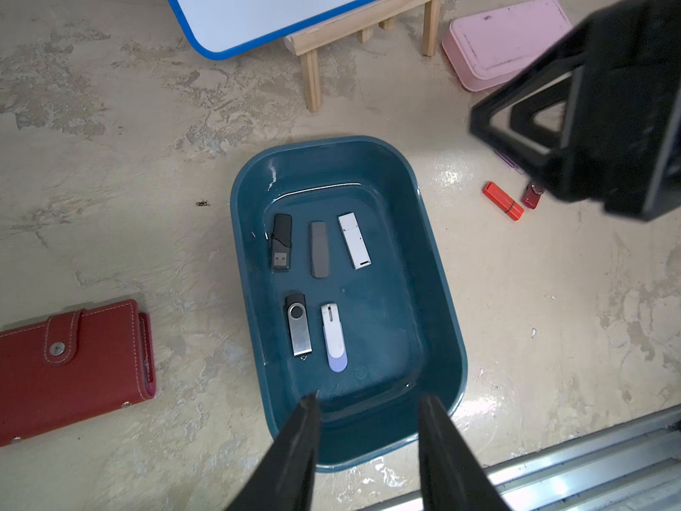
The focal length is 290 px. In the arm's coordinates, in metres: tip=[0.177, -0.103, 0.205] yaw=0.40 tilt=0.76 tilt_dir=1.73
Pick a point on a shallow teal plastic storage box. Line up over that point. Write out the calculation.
Shallow teal plastic storage box: pixel (320, 179)
Spot straight below the gripper: (329, 360)
Error right in the picture ≈ -0.016 m
Error up in the picture ≈ 0.167 m
Picture right, in the arm's axes = (cos(yaw), sin(yaw)) = (cos(0.40), sin(0.40)) = (0.921, 0.389)
Picture up, in the arm's axes = (-sin(yaw), cos(yaw)) = (-0.389, 0.921)
Move = error right × picture right + error up × picture up = -0.016 × (0.921, 0.389) + 0.167 × (-0.389, 0.921) = (-0.080, 0.148) m
New position = tip + move = (0.177, -0.103) + (-0.080, 0.148) = (0.097, 0.045) m
Length of the move = √((-0.080)² + 0.148²) = 0.168 m
Lined up before the move (within 0.02 m)? 0.168 ≥ 0.02, so no
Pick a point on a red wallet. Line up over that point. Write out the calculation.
Red wallet: pixel (67, 368)
Spot straight below the gripper: (329, 360)
Error right in the picture ≈ -0.201 m
Error up in the picture ≈ -0.001 m
Picture right, in the arm's axes = (cos(yaw), sin(yaw)) = (cos(0.40), sin(0.40)) = (0.921, 0.389)
Picture up, in the arm's axes = (-sin(yaw), cos(yaw)) = (-0.389, 0.921)
Move = error right × picture right + error up × picture up = -0.201 × (0.921, 0.389) + (-0.001) × (-0.389, 0.921) = (-0.185, -0.079) m
New position = tip + move = (0.177, -0.103) + (-0.185, -0.079) = (-0.008, -0.182) m
Length of the move = √((-0.185)² + (-0.079)²) = 0.201 m
Lined up before the move (within 0.02 m)? 0.201 ≥ 0.02, so no
